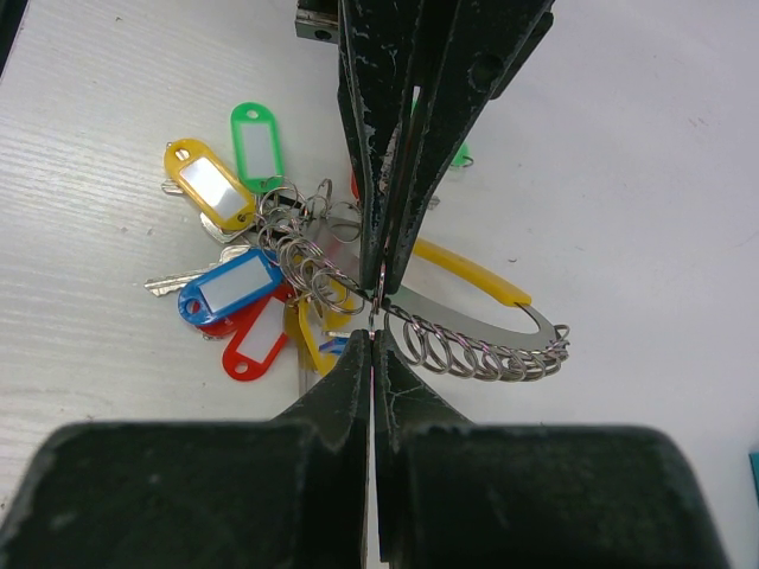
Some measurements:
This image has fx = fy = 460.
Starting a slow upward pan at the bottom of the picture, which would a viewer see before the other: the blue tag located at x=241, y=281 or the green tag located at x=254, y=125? The blue tag.
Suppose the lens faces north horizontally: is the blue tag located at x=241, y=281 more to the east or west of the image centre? West.
